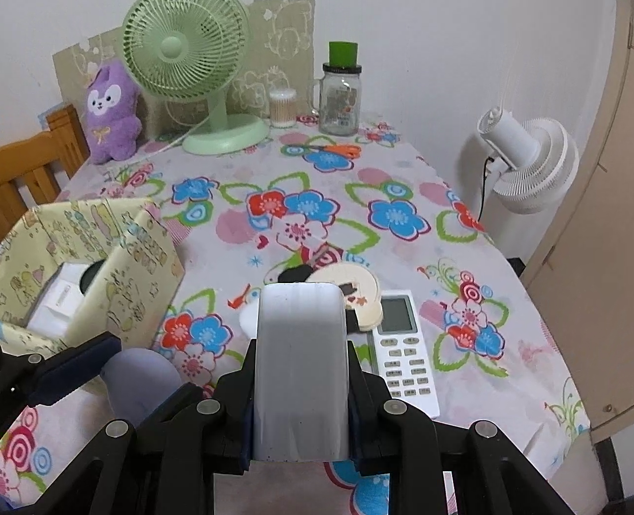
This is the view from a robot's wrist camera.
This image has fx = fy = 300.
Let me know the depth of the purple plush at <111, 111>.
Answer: about 17.6 inches
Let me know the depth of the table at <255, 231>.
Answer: about 13.6 inches
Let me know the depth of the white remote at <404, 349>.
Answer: about 8.9 inches
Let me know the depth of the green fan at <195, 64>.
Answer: about 13.8 inches
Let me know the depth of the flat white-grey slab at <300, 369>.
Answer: about 3.2 inches
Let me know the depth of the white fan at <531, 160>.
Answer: about 23.0 inches
